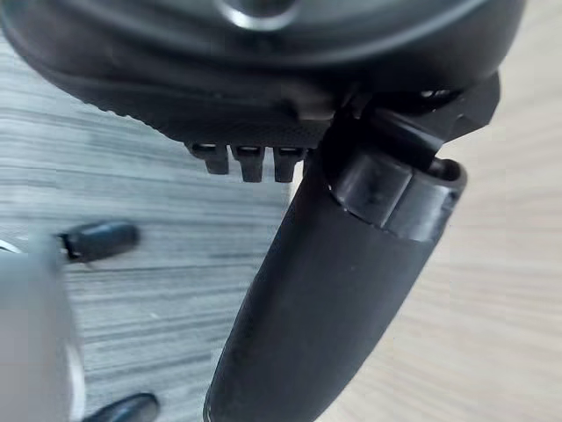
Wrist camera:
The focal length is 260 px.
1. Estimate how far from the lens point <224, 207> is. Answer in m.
About 0.625 m
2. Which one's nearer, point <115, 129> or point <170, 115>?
Point <170, 115>
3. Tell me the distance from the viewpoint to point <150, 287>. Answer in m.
About 0.544 m
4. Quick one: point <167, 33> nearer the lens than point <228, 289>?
Yes
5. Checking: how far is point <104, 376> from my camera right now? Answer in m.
About 0.499 m
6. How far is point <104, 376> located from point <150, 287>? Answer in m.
About 0.177 m
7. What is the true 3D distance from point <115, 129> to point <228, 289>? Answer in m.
About 0.411 m
